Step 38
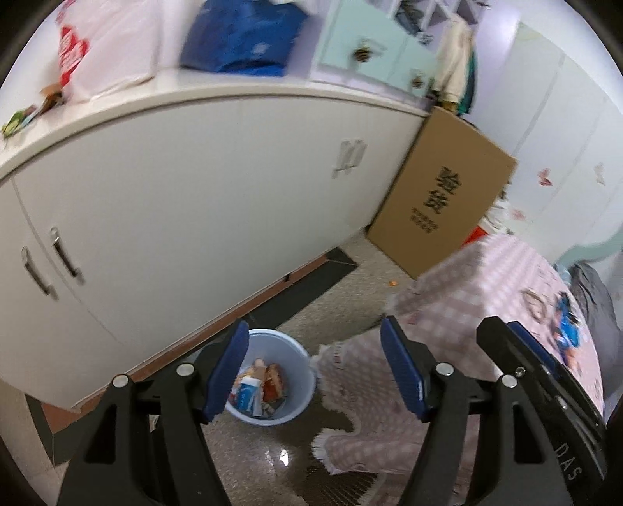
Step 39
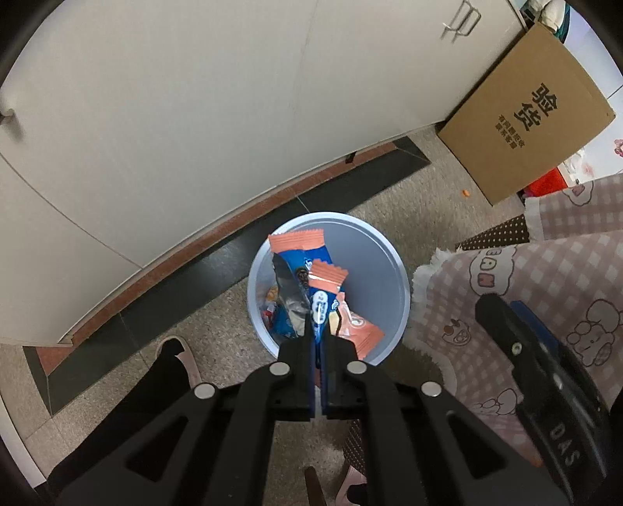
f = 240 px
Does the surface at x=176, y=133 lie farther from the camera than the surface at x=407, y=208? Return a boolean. false
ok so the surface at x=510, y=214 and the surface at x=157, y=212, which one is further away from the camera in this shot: the surface at x=510, y=214
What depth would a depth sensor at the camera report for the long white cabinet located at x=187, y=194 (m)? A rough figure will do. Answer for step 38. 0.37 meters
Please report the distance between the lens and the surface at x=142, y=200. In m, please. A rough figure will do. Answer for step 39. 0.29 meters
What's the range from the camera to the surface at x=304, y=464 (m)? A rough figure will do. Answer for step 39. 0.46 meters
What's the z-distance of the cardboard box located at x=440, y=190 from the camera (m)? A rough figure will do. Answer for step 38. 0.95 meters
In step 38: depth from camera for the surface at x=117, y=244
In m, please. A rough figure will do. 0.31 meters
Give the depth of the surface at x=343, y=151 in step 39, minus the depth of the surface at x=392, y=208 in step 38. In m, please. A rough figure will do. -0.55 meters
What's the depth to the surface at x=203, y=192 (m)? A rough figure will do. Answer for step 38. 0.40 meters
